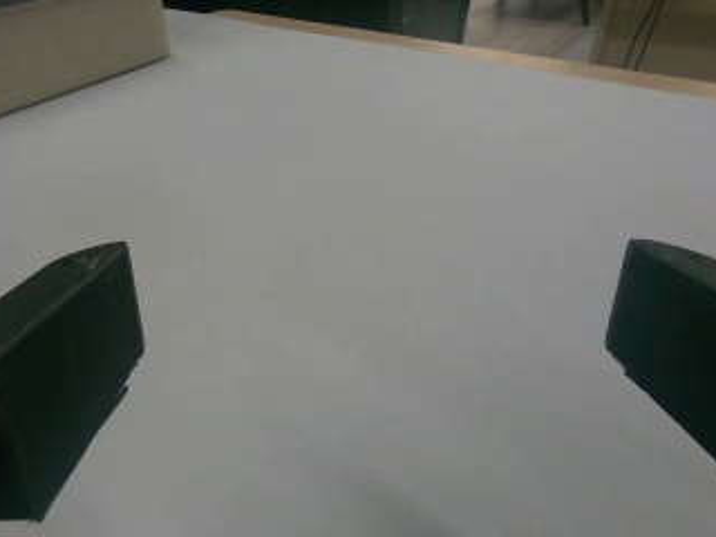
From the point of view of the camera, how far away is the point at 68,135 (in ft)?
1.16

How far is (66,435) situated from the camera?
0.216ft

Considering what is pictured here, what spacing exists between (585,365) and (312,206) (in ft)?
0.51

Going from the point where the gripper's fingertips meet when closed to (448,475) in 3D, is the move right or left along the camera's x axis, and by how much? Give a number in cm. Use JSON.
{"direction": "right", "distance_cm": 2.3}

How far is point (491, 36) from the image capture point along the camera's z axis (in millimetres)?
2927

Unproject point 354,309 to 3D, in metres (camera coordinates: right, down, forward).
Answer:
(-0.002, 0.017, 0.206)

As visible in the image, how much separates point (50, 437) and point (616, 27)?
5.390ft

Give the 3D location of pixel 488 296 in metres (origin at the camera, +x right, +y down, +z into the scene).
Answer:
(0.056, 0.012, 0.210)

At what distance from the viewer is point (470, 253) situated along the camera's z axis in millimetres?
233

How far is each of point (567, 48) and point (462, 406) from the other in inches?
119.97

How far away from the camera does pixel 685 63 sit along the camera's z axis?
4.318ft

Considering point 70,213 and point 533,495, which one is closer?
point 533,495

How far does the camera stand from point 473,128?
1.117 feet

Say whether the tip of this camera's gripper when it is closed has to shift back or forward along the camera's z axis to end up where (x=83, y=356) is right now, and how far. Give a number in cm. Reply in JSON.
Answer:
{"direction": "back", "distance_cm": 4.2}

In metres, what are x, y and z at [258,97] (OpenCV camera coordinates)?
(-0.083, -0.142, 0.399)

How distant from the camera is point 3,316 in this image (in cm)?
6.2

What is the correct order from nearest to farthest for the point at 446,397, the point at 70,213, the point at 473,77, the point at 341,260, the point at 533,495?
the point at 533,495 → the point at 446,397 → the point at 341,260 → the point at 70,213 → the point at 473,77

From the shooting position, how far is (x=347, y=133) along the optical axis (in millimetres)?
341

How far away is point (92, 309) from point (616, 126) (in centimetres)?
35.3

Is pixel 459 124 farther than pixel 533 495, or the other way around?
pixel 459 124

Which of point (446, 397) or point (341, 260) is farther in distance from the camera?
point (341, 260)

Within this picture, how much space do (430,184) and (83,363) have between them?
0.780 ft

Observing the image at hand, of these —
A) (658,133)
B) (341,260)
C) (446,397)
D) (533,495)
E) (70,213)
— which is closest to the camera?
(533,495)

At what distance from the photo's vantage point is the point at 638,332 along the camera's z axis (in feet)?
0.29

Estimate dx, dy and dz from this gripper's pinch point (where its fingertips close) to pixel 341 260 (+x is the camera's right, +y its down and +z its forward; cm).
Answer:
(-1.3, -1.0, 11.9)

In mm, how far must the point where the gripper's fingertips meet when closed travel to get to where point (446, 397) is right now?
75
